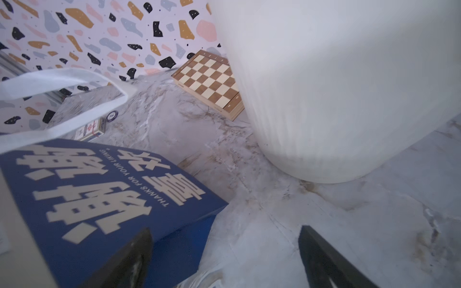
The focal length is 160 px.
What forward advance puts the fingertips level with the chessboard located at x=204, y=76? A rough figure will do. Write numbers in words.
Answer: fourteen inches
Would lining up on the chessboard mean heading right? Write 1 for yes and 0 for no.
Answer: 0
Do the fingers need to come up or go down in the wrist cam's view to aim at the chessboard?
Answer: up
